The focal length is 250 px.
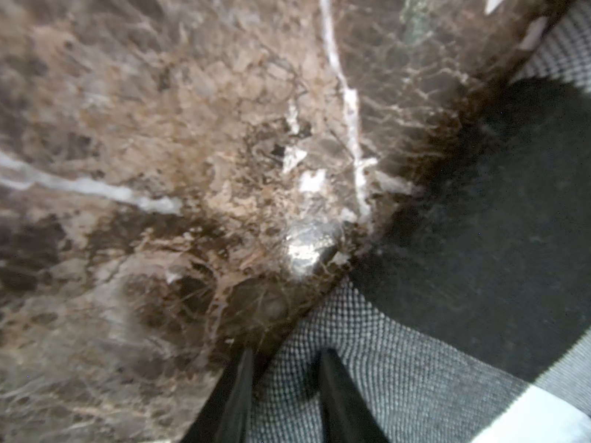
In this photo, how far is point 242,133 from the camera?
0.067m

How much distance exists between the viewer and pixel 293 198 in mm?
78

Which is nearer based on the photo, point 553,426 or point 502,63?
point 502,63

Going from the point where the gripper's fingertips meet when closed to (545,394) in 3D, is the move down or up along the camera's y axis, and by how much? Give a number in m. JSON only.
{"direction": "down", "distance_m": 0.038}

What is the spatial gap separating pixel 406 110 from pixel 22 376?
142 millimetres

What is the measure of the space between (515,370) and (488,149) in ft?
0.271

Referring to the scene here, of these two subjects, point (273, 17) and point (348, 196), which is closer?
point (273, 17)

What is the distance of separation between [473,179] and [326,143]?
0.047 m

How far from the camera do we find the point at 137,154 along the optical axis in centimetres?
6.1

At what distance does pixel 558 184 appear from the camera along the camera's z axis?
0.077m

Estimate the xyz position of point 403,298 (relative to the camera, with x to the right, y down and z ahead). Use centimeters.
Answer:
(3.5, 2.4, 8.3)

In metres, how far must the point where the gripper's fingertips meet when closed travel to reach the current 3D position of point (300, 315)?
0.017

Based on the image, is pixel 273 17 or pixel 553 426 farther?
pixel 553 426

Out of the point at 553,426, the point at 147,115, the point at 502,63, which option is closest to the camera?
the point at 147,115

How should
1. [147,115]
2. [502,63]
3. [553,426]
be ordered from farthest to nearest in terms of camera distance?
1. [553,426]
2. [502,63]
3. [147,115]

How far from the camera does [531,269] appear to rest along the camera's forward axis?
8.5cm

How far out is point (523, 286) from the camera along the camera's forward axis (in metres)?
0.087

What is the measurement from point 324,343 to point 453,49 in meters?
0.096

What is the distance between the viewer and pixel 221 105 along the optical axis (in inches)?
2.48

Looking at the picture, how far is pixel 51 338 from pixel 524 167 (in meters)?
0.147

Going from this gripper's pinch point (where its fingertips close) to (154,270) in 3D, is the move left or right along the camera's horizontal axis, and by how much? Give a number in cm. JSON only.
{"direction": "left", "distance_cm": 3.9}

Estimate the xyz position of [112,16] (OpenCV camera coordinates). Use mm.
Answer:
(-39, -41, 51)

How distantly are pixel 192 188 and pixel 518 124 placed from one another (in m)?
0.096

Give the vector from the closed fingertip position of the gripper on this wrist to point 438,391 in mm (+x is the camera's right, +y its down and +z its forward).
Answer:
(59, 12, 3)

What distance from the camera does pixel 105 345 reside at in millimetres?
77

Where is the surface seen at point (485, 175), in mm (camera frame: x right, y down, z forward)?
(57, -13, 77)

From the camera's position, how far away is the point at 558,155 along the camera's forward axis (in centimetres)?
7.4
